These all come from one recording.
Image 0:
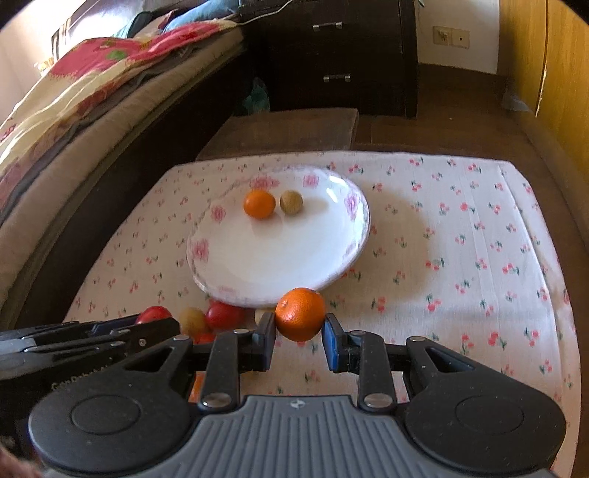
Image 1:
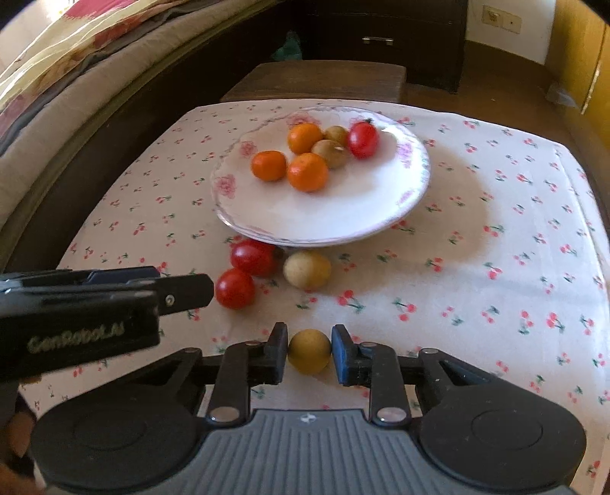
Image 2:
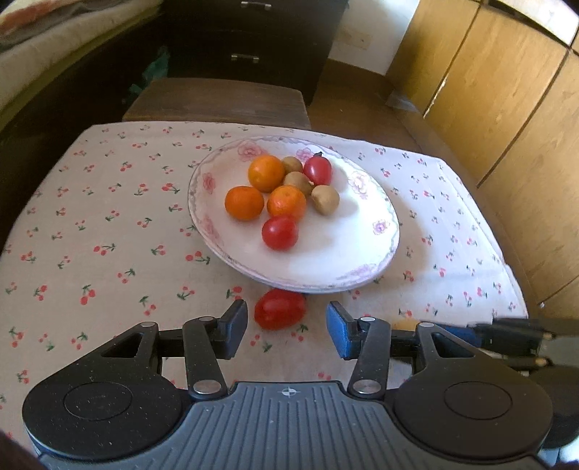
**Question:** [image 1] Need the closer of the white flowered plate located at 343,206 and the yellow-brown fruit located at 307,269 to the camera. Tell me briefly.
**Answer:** Looks like the yellow-brown fruit.

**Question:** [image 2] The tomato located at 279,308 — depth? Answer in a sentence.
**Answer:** I'd estimate 17.5 cm.

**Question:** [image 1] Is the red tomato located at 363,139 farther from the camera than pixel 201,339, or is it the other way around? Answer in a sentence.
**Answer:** It would be the red tomato located at 363,139.

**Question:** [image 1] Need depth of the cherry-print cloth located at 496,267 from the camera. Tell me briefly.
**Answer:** Approximately 18.3 cm.

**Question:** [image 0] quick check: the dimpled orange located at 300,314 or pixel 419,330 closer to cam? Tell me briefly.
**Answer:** The dimpled orange located at 300,314, it seems.

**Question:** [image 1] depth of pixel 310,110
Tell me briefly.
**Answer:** Maybe 27.4 cm.

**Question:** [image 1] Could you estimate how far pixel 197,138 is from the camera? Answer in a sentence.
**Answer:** Its depth is about 33.9 cm.

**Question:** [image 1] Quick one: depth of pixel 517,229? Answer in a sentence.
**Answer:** I'd estimate 19.5 cm.

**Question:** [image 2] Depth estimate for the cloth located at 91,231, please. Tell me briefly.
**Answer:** 19.1 cm.

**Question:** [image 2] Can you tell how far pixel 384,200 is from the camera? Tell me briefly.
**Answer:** 25.4 cm or so.

